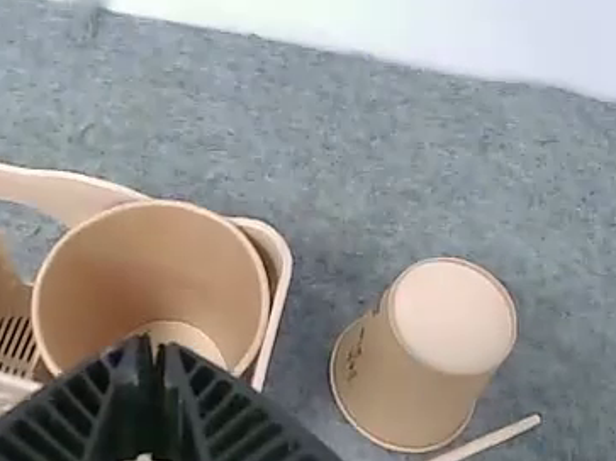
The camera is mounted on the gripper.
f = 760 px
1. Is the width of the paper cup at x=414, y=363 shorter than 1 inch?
No
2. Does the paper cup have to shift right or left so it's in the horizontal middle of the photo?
Left
